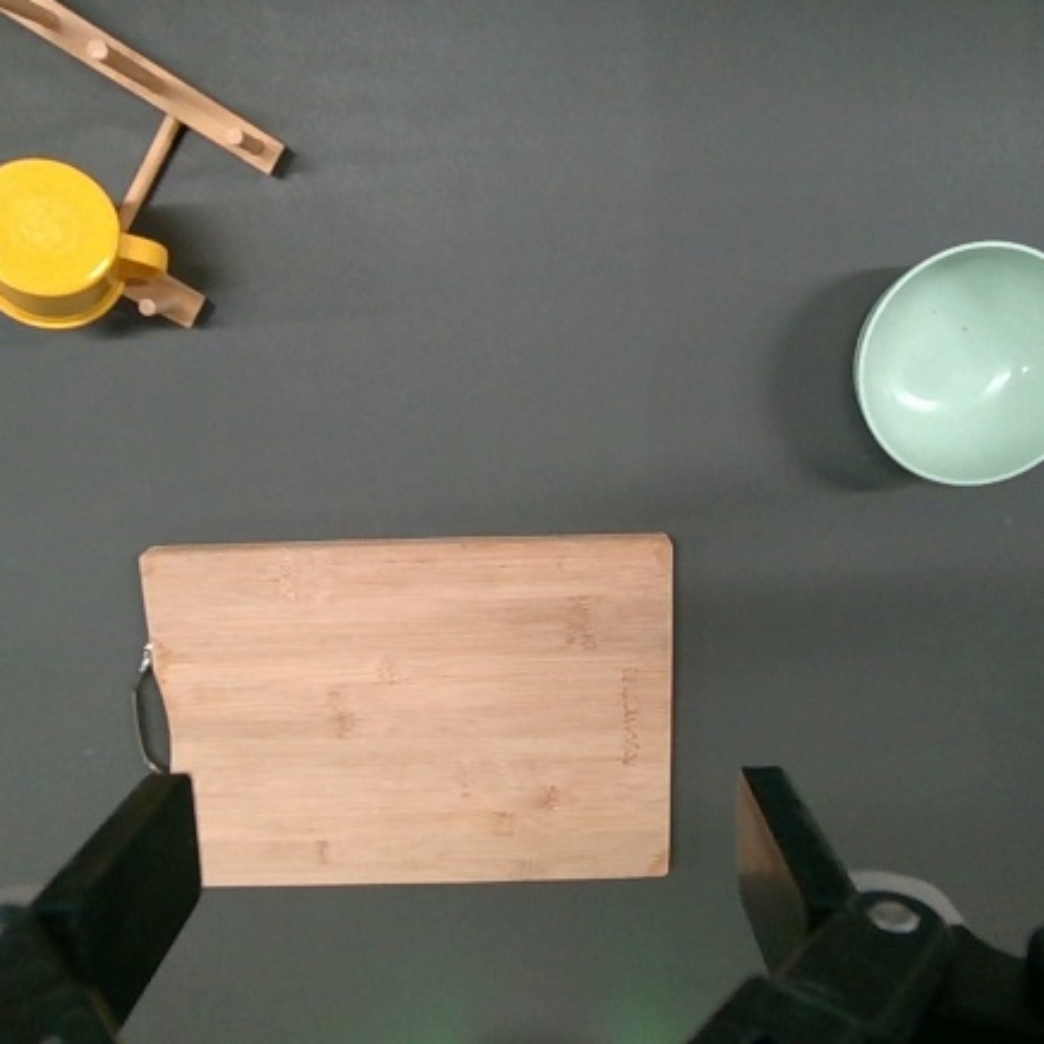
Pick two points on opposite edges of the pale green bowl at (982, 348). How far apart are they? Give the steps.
Physical span ≈ 13.1 cm
Edge pixels: (927, 259), (1031, 467)
Apparent span = √((1031 − 927)² + (467 − 259)²) = 233 px
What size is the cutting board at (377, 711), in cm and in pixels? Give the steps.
Physical span ≈ 32.4 cm
Edge pixels: (169, 717), (672, 704)
Apparent span = √((672 − 169)² + (717 − 704)²) = 503 px
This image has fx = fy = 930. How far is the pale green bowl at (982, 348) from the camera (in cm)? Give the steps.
Distance from the camera = focal length × physical span / apparent span = 930 × 13.1 / 233 = 52.3 cm
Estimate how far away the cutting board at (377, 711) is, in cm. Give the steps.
Distance from the camera = focal length × physical span / apparent span = 930 × 32.4 / 503 = 59.9 cm
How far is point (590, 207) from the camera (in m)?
0.54
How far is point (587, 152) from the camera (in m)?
0.53
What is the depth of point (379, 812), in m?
0.61
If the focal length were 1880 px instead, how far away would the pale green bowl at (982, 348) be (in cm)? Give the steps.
Distance from the camera = focal length × physical span / apparent span = 1880 × 13.1 / 233 = 105.7 cm
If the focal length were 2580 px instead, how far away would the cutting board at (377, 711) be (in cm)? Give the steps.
Distance from the camera = focal length × physical span / apparent span = 2580 × 32.4 / 503 = 166.2 cm
